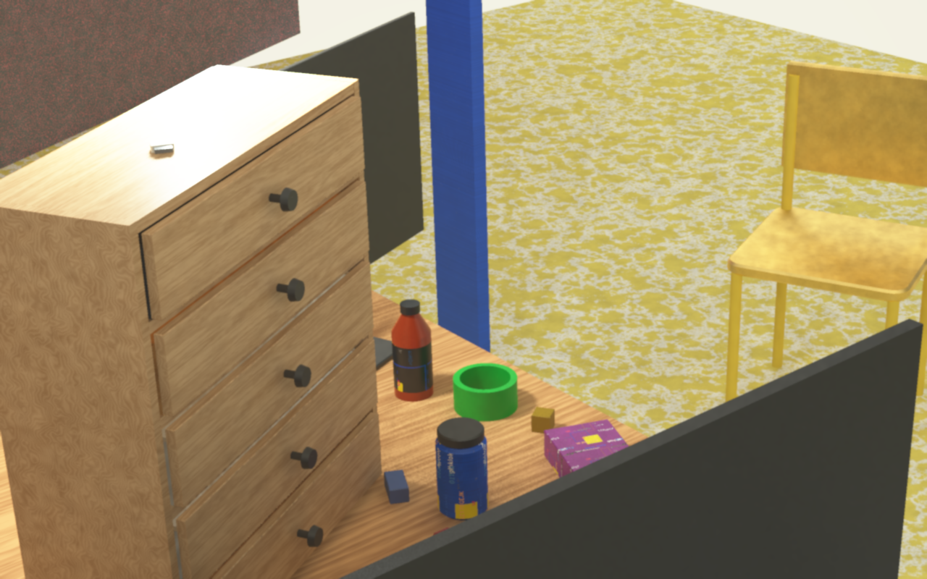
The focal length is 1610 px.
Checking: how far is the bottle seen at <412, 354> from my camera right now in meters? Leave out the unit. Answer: 2.39
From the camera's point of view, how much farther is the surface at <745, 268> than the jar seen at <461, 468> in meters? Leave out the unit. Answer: 1.78
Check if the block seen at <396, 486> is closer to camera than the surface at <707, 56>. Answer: Yes.
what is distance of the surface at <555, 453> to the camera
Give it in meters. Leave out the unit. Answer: 2.22
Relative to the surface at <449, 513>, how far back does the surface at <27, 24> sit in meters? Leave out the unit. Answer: 3.87
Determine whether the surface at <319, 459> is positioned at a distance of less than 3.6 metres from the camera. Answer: Yes.
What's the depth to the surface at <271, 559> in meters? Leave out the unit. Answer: 1.93
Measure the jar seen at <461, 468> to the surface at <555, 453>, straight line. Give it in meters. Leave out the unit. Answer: 0.18
